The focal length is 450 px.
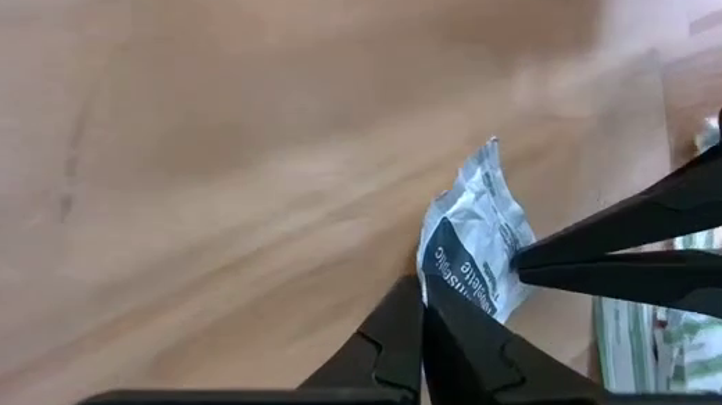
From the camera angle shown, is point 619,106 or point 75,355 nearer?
point 75,355

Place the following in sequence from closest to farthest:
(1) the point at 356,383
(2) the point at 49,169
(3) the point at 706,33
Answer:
(1) the point at 356,383 → (2) the point at 49,169 → (3) the point at 706,33

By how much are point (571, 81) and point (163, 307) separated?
12.8cm

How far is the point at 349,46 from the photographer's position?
103 millimetres

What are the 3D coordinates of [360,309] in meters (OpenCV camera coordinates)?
(0.000, 0.026, 0.110)

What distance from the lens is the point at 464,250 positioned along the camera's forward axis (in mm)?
118

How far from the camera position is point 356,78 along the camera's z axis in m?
0.104

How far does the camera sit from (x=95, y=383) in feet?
0.278

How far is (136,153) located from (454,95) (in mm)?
76

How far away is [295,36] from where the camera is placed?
3.82 inches

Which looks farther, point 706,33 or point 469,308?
point 706,33

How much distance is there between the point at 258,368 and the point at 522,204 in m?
0.086

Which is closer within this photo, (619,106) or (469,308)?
(469,308)

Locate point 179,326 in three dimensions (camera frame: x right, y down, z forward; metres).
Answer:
(-0.036, 0.025, 0.091)

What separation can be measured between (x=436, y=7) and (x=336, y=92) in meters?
0.035

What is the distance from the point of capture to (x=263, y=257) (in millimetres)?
98

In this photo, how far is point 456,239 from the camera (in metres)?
0.117

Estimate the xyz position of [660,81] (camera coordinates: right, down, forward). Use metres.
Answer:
(0.107, -0.044, 0.158)

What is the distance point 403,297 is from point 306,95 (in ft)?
0.157

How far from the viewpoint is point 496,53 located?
12.2cm

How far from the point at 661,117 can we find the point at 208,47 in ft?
0.513

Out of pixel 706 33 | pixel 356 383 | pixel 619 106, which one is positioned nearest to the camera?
pixel 356 383

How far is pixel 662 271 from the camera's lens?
0.340 feet
